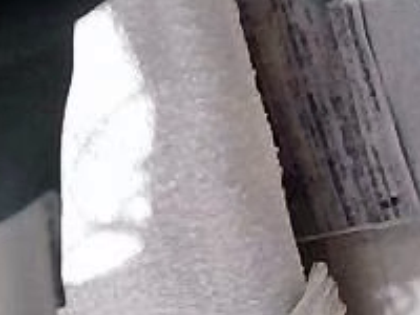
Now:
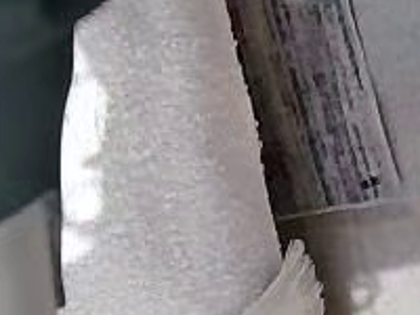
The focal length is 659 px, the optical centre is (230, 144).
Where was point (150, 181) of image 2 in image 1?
[175, 212]
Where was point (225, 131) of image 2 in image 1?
[246, 159]
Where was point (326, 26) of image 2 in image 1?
[342, 50]
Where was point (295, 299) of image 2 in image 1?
out of view
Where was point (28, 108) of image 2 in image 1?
on the gripper
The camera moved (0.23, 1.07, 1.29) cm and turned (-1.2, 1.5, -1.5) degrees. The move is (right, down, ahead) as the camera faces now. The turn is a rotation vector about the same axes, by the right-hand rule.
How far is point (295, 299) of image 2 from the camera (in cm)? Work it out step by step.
Match in image 1: out of view, so can't triangulate
Depth ≈ 50.4 cm
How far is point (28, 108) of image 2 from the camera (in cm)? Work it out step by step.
Match in image 1: it moves with the camera, so can't triangulate
Depth ≈ 9.2 cm
